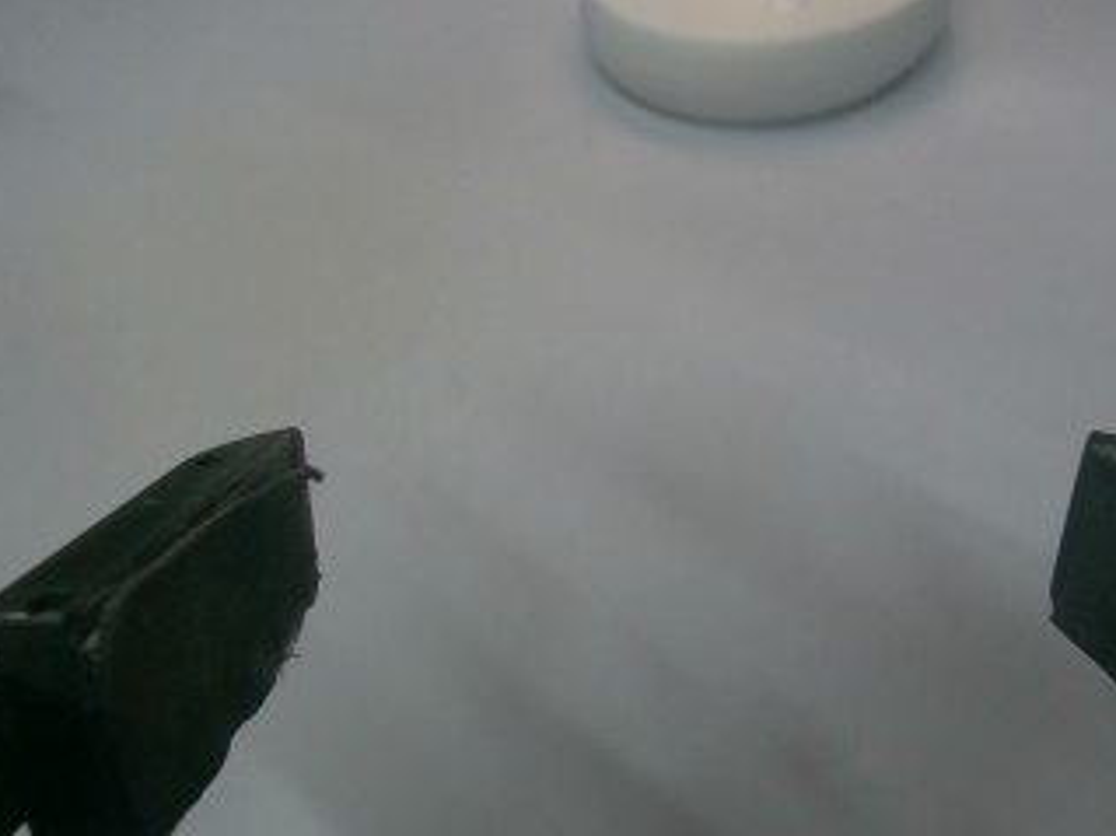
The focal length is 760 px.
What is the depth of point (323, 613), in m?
0.15
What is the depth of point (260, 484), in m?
0.08
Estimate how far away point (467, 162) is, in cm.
24.1
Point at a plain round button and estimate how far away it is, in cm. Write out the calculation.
Position in the image: (725, 57)
Opposite edges: (596, 59), (914, 59)
Span in the image = 914 - 596 = 318 px
True span ≈ 9.8 cm
Depth = focal length × true span / span in the image = 760 × 9.8 / 318 = 23.4 cm
